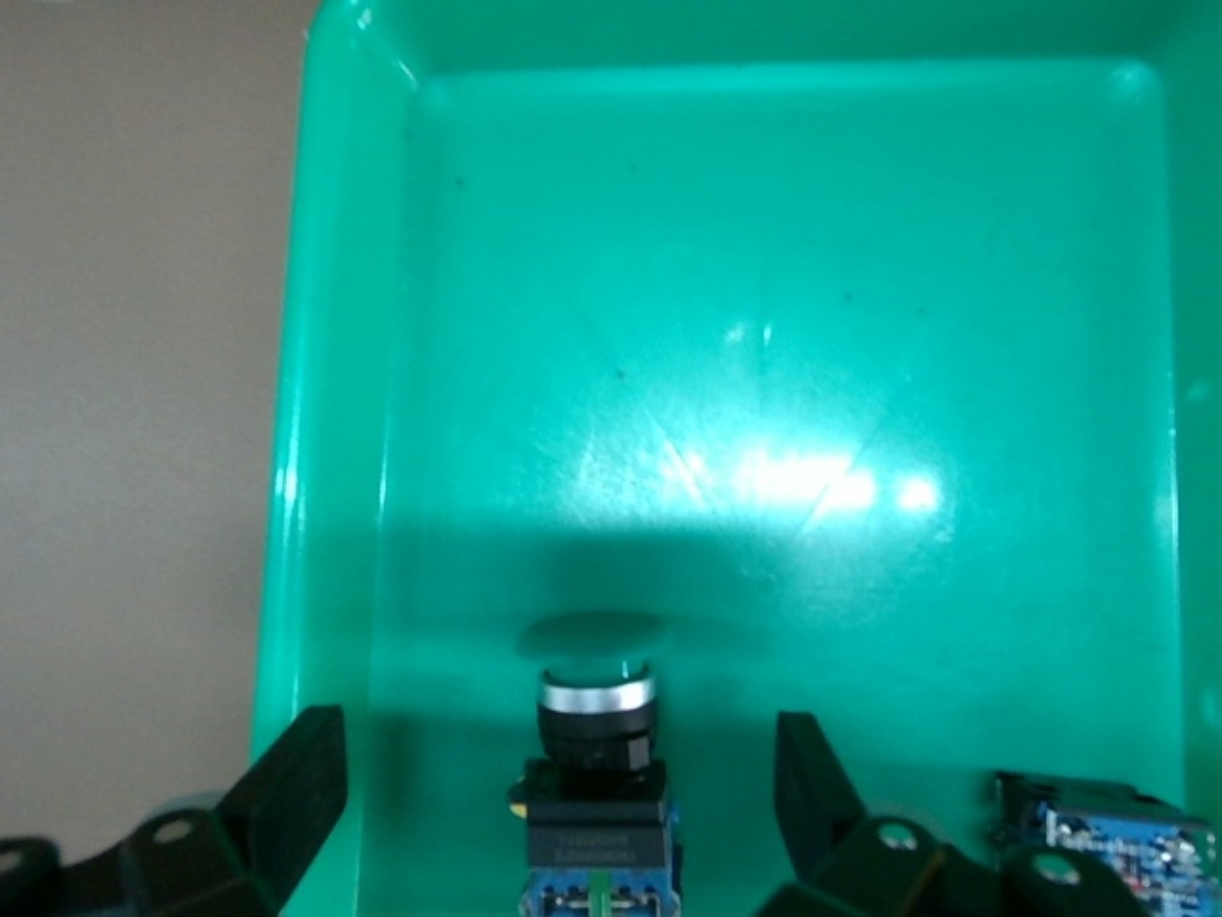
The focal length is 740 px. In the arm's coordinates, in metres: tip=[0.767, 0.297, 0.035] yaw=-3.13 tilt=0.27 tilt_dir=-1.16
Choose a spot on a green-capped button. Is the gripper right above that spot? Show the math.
Green-capped button: at (596, 755)
Going straight down, the gripper lands at: (570, 726)
Gap right in the image ≈ 0.006 m
Gap up in the image ≈ -0.007 m
Image right, in the arm's axes = (cos(yaw), sin(yaw)) = (cos(-3.13), sin(-3.13)) = (-1.000, -0.012)
Image up, in the arm's axes = (-sin(yaw), cos(yaw)) = (0.012, -1.000)
Move = gap right × image right + gap up × image up = 0.006 × (-1.000, -0.012) + (-0.007) × (0.012, -1.000) = (-0.006, 0.007) m
New position = tip + move = (0.767, 0.297) + (-0.006, 0.007) = (0.761, 0.304) m
Distance to move = √((-0.006)² + 0.007²) = 0.009 m
Lined up (within 0.02 m)? 0.009 < 0.02, so yes
